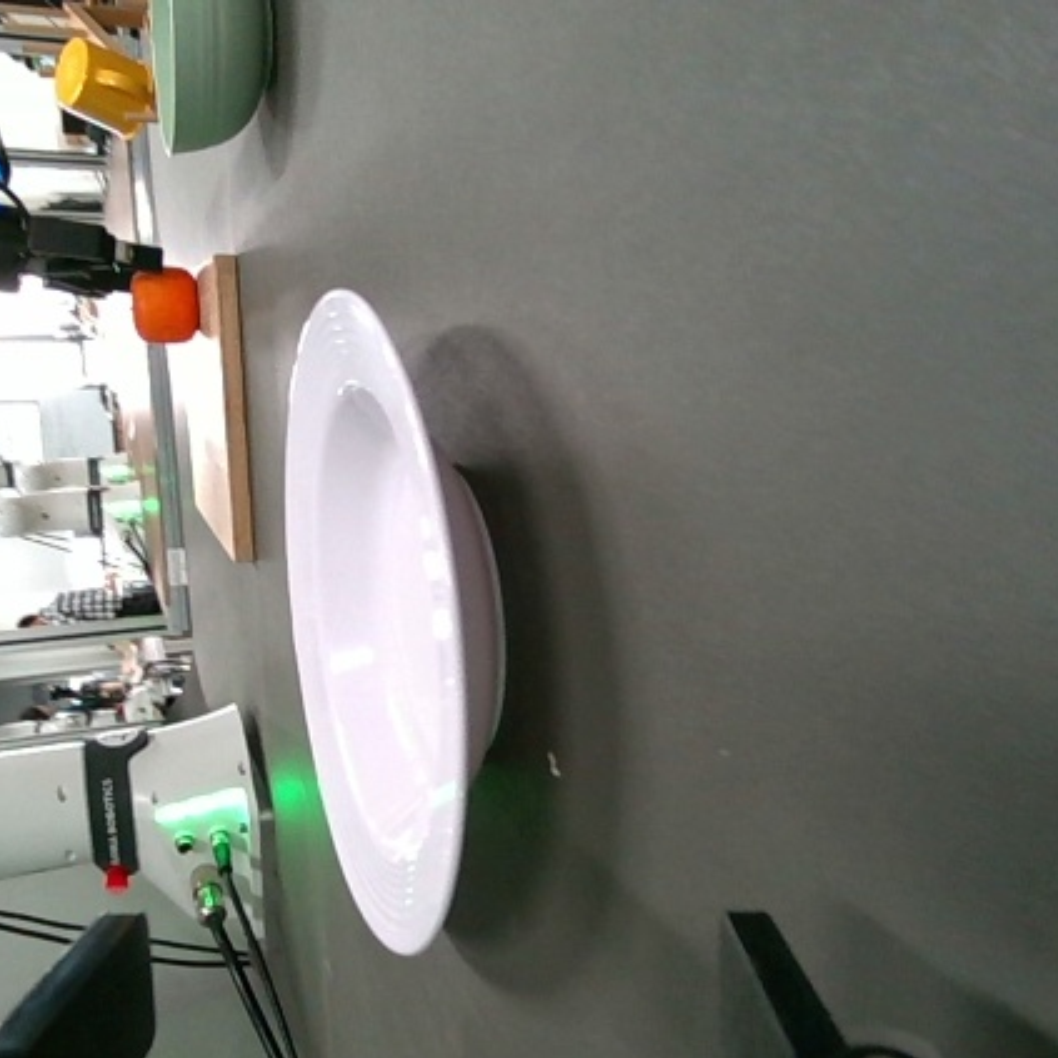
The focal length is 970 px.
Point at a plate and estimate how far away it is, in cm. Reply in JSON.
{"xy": [386, 629], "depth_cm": 36.0}
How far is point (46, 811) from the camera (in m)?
0.780
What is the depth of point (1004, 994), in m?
0.134
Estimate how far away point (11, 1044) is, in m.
0.115
